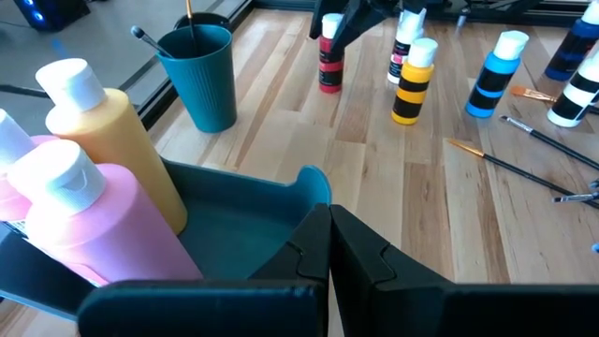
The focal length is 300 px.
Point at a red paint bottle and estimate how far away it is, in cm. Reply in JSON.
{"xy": [331, 59], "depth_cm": 39.3}
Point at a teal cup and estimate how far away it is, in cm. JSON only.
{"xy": [200, 65], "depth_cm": 30.4}
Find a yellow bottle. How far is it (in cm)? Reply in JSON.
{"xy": [92, 118], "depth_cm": 18.0}
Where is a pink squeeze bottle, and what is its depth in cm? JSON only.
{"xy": [98, 227], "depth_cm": 13.4}
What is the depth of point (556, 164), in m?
0.33
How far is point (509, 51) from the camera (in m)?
0.32
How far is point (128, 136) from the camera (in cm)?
19.9
